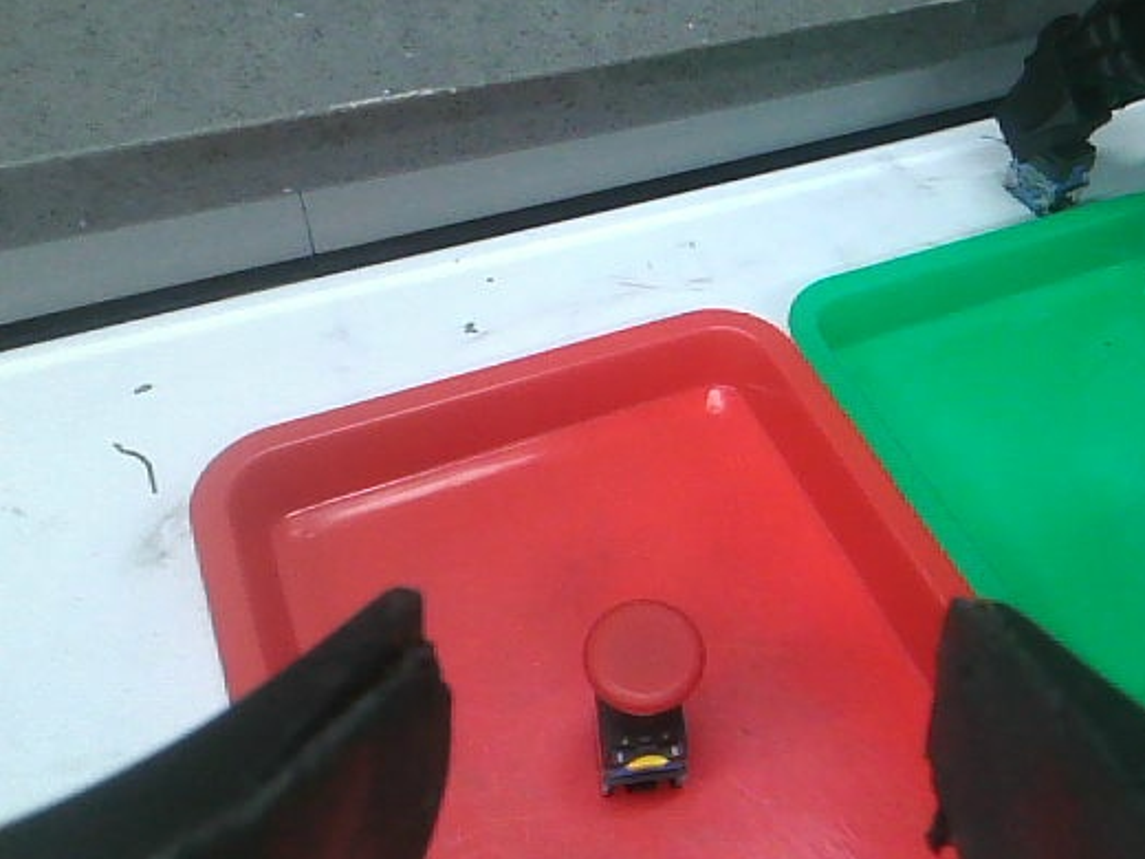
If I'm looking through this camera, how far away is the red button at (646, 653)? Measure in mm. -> Approximately 338 mm.
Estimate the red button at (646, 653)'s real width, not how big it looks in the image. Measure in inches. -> Somewhere near 1.5 in.
